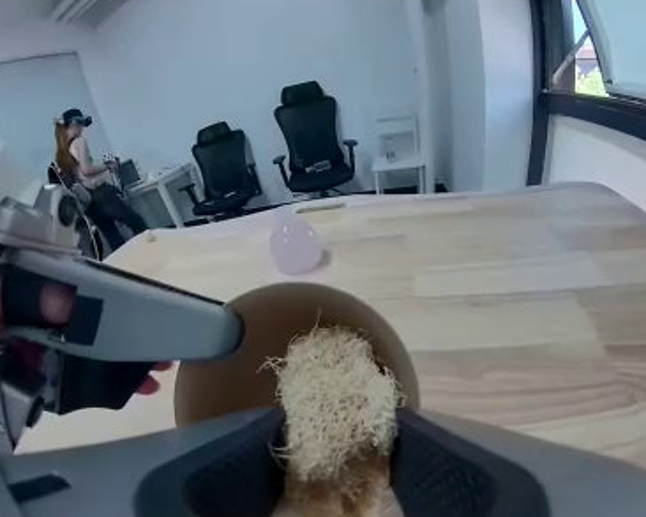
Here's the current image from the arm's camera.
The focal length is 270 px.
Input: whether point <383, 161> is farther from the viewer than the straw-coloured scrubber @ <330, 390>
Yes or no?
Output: Yes.
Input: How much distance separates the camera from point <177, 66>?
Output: The camera sees point <177, 66> at a depth of 7.0 ft.
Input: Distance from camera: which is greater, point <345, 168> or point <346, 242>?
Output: Of the two, point <345, 168> and point <346, 242>, the farther is point <345, 168>.
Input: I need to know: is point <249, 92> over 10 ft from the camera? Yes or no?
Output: No.
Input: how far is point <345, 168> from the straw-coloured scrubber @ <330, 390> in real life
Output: A straight line from the straw-coloured scrubber @ <330, 390> to point <345, 168> would be 7.2 ft long.
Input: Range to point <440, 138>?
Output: The camera is separated from point <440, 138> by 6.3 ft.
